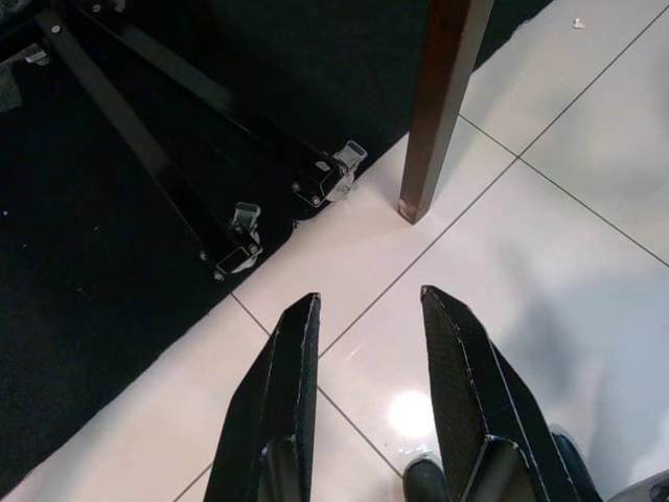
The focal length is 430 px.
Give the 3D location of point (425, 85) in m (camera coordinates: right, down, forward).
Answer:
(0.098, -0.182, 0.455)

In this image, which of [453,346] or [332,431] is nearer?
[453,346]

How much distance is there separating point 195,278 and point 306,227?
8.42 inches

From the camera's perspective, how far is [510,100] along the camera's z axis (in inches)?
33.01

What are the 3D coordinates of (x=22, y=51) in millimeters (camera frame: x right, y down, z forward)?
(-661, -426, 887)

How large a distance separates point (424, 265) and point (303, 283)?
213 mm

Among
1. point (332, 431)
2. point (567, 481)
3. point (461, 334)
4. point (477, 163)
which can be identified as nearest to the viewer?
point (567, 481)

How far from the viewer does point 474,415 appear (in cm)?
7.2

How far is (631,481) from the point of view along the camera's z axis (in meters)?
0.612

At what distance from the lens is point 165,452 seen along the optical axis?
65.8 centimetres

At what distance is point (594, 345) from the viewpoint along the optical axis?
67.5 centimetres

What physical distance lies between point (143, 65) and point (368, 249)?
523 mm

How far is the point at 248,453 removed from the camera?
0.066 meters

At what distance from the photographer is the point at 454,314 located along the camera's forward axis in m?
0.093

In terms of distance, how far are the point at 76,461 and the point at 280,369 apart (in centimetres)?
76.7

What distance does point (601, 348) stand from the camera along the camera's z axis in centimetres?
67.3

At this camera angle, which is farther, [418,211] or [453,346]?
[418,211]

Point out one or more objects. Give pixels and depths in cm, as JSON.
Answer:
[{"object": "table leg", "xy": [439, 106], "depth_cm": 46.4}]
